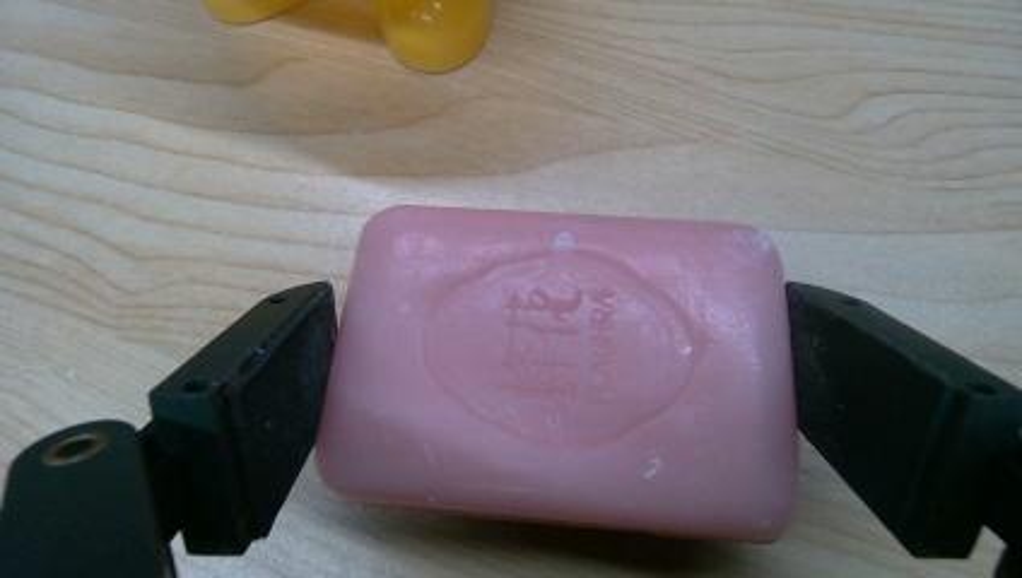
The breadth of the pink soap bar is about 4.6 cm.
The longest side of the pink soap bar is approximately 6.9 cm.
